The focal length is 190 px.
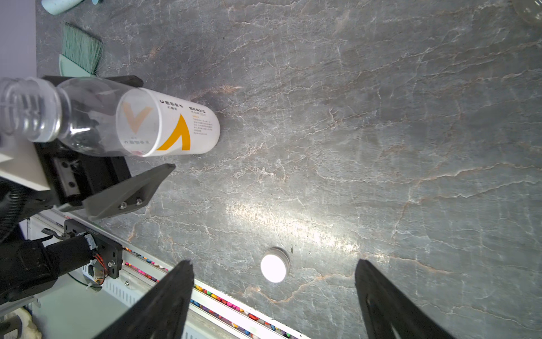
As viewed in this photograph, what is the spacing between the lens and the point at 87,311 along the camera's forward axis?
457 mm

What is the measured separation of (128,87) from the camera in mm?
172

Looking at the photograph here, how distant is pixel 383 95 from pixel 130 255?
0.51 meters

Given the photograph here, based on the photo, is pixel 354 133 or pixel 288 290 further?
pixel 288 290

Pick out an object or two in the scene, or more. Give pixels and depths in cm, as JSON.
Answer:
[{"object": "cap", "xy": [274, 266], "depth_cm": 25.7}, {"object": "orange-marked label", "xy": [172, 129], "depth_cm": 20.0}]

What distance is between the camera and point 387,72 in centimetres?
20.5

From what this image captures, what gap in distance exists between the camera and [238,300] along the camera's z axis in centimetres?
30.2

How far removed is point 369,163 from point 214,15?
0.942 feet

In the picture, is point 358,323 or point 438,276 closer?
point 438,276

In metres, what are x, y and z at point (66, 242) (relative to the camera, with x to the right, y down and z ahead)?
(-0.422, 0.148, 0.388)

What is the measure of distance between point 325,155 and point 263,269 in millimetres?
166

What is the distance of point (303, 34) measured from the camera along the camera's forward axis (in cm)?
23.4

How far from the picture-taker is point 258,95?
0.853ft

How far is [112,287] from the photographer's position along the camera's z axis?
1.358 feet

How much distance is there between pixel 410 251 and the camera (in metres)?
0.21

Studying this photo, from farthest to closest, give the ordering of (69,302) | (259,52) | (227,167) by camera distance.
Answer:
(69,302)
(227,167)
(259,52)

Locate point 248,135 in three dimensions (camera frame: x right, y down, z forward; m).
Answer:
(-0.034, -0.039, 0.270)

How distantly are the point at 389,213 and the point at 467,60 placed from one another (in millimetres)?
158
